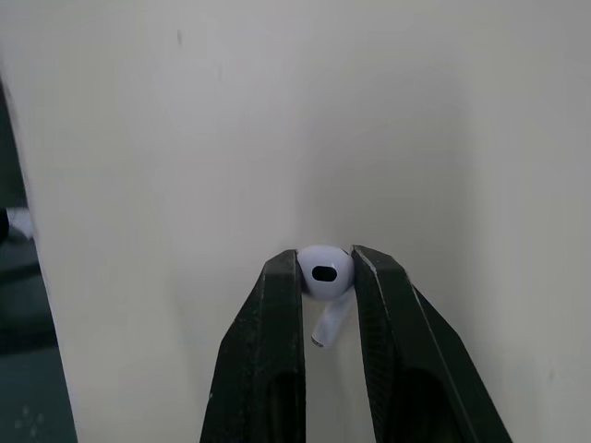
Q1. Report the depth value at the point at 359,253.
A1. 9.3cm.

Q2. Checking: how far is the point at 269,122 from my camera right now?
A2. 11.2cm.

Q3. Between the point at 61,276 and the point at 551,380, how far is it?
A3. 17.3cm.

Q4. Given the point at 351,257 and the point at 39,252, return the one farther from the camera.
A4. The point at 39,252.

